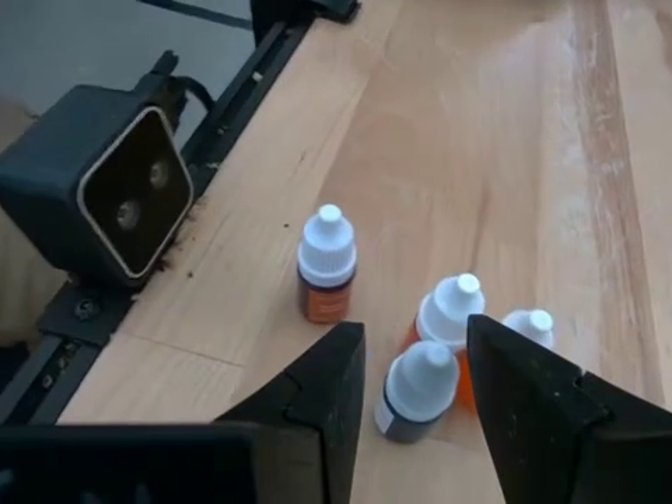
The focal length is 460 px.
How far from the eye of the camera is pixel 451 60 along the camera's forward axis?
10.01 inches

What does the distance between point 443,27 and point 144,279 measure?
22.8cm

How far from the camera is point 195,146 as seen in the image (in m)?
0.204

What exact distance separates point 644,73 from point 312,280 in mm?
260

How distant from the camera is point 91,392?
5.56 inches

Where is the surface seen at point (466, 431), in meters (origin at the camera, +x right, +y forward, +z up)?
(0.040, 0.137, -0.056)

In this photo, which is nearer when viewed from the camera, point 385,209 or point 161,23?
point 385,209

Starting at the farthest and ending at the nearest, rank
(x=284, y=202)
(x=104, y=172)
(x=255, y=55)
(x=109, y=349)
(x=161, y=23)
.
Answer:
(x=161, y=23) → (x=255, y=55) → (x=284, y=202) → (x=109, y=349) → (x=104, y=172)

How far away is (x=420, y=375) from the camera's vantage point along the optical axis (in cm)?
10.6

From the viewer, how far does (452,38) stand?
0.268 metres

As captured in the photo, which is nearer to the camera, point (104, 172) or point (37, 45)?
point (104, 172)

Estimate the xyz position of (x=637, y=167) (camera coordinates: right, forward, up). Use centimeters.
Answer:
(14.9, 21.3, 4.2)

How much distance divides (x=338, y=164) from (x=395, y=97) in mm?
59

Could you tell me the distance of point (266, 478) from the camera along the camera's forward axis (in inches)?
1.60

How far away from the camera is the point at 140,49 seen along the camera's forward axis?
1.484 m

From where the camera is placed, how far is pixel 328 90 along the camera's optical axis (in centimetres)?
23.1

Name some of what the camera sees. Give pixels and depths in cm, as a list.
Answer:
- orange bottle (451,321): 11.7 cm
- dark blue bottle (416,395): 10.9 cm

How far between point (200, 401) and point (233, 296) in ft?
0.121
